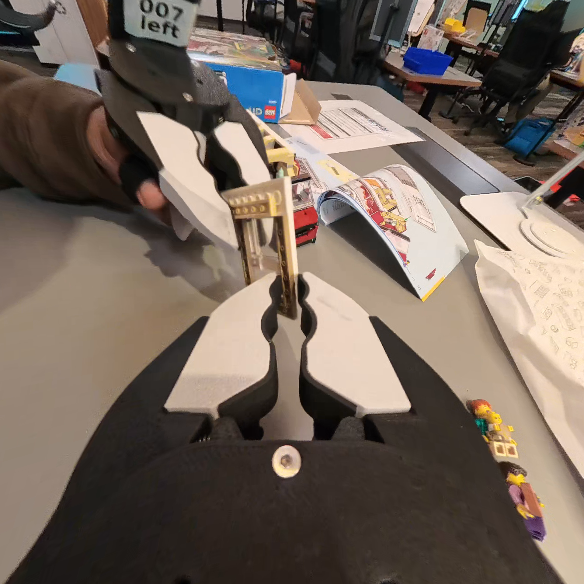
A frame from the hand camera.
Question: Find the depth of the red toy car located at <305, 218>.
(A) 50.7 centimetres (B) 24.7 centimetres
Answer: B

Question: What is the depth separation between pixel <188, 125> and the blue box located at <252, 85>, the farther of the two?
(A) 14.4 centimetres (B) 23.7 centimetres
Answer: B

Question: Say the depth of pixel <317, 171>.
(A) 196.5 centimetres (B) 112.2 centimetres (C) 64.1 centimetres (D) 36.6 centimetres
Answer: D

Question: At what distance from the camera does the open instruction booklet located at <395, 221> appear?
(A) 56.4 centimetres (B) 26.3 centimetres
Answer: B

